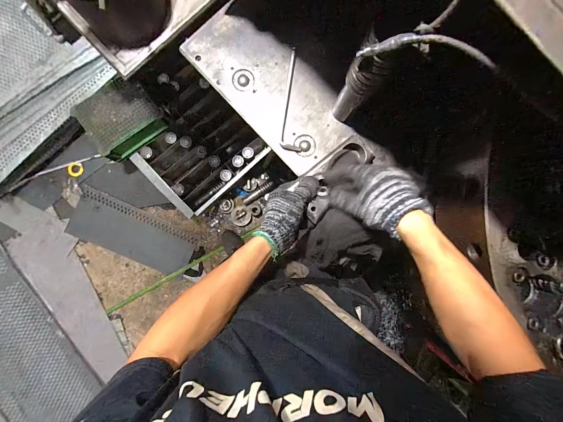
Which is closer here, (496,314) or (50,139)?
(496,314)

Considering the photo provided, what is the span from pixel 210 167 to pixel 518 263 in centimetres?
118.3

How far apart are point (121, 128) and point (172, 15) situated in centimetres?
73.8

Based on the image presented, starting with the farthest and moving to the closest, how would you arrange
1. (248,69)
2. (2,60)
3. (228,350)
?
(2,60) > (248,69) > (228,350)

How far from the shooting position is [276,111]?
46.7 cm

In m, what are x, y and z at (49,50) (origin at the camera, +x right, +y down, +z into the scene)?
(-1.079, -0.749, 1.133)

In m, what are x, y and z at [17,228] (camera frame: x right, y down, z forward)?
(-1.446, 0.097, 1.333)

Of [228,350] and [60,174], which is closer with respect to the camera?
[228,350]

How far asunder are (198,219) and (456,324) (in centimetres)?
129.0

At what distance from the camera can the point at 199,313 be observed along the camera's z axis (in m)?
0.326

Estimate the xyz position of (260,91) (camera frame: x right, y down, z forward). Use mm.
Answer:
(-40, -231, 469)

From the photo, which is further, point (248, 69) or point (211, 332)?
point (248, 69)

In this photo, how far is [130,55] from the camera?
0.503 meters

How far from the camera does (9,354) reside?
132.7 centimetres

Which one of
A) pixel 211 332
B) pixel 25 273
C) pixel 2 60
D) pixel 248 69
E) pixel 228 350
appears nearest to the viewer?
pixel 228 350

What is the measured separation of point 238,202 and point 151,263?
639 mm

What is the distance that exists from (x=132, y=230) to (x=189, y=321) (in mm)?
1328

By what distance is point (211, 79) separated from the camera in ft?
1.526

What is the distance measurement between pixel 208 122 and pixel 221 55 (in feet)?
2.567

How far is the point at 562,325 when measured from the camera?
0.340 metres

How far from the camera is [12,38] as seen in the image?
1.124 meters

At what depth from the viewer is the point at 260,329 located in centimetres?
29.9

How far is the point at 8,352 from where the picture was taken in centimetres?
132.5
